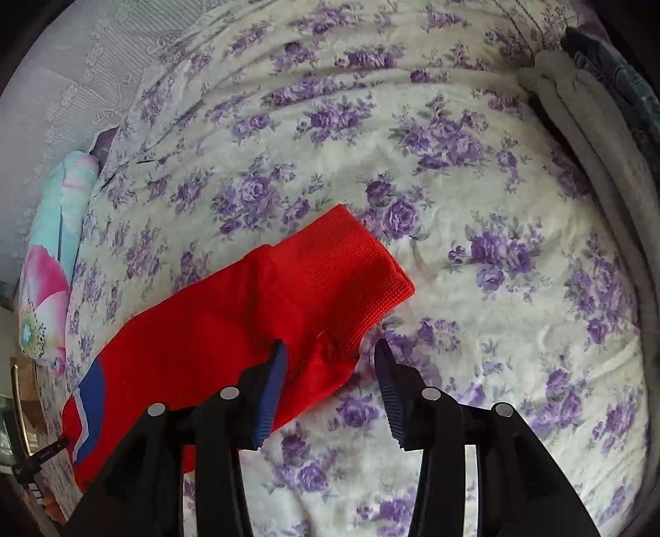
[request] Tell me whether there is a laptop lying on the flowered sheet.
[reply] No, there isn't.
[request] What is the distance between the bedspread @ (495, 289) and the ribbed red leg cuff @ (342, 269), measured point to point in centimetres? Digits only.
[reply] 8.4
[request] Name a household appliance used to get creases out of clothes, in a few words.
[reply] A clothes iron
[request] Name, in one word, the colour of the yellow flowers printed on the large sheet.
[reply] Purple
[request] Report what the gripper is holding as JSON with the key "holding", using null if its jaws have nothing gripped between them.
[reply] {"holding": null}
